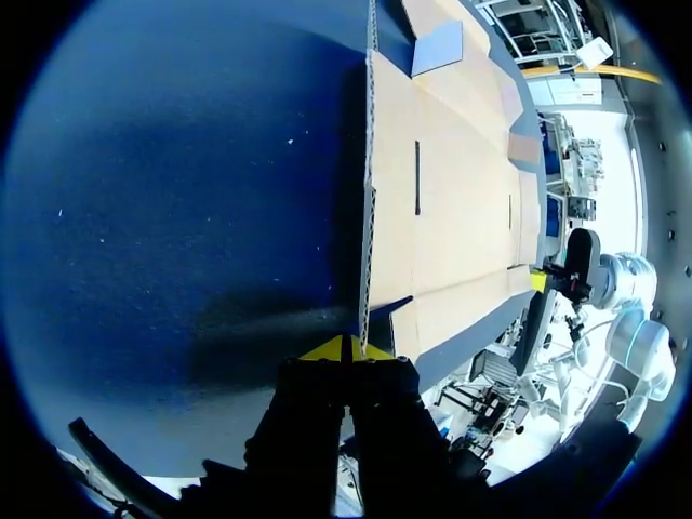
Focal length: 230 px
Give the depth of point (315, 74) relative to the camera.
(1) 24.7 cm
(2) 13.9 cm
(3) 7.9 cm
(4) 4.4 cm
(3)
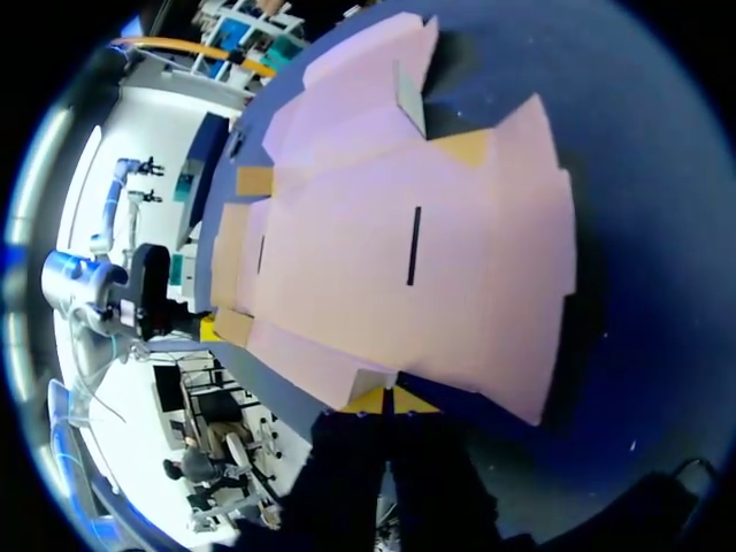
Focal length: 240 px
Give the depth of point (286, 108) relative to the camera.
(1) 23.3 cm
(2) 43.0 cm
(1)
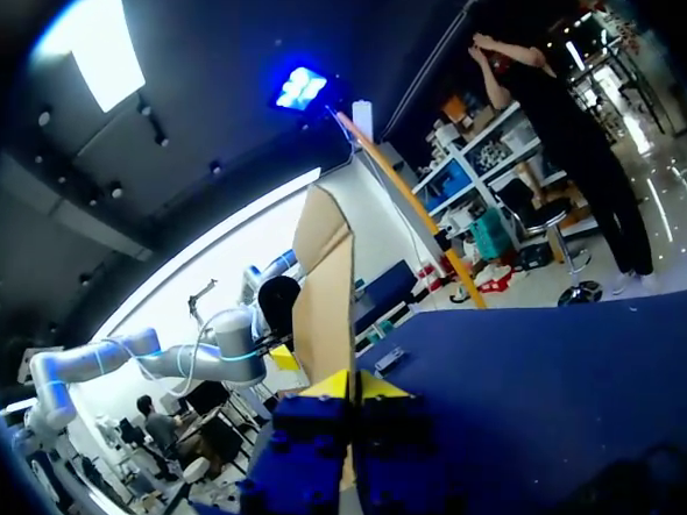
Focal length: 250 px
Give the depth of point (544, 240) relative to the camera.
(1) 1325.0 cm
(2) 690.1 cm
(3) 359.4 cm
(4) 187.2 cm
(4)
